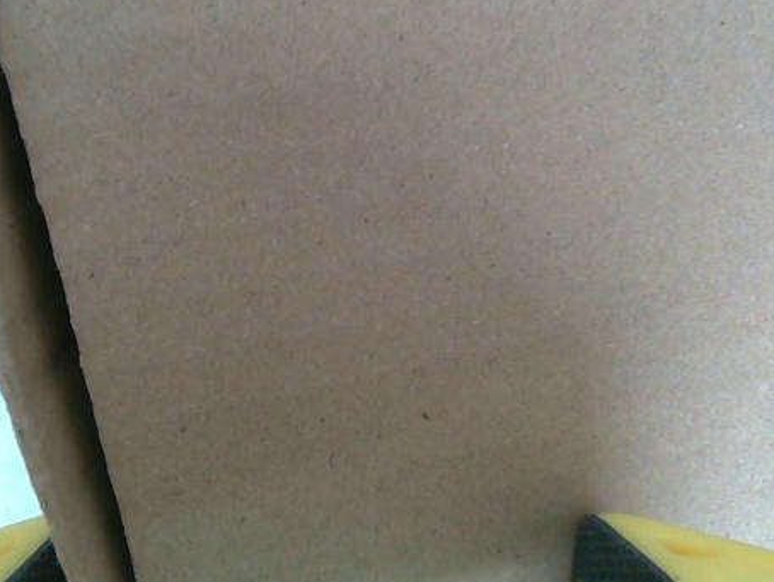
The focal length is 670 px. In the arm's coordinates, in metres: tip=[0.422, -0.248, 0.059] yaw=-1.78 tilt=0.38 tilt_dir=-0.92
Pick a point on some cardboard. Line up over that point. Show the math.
Cardboard: at (462, 207)
Spot straight below the gripper: (335, 549)
Error right in the image ~ 0.010 m
Error up in the image ~ 0.048 m
Image right, in the arm's axes = (cos(yaw), sin(yaw)) = (cos(-1.78), sin(-1.78)) = (-0.208, -0.978)
Image up, in the arm's axes = (-sin(yaw), cos(yaw)) = (0.978, -0.208)
Move = error right * image right + error up * image up = 0.010 * (-0.208, -0.978) + 0.048 * (0.978, -0.208) = (0.045, -0.020) m
New position = tip + move = (0.422, -0.248) + (0.045, -0.020) = (0.467, -0.268) m
Length of the move = sqrt(0.045**2 + (-0.020)**2) = 0.049 m
Lined up to begin with (within 0.02 m)? 0.049 >= 0.02, so no
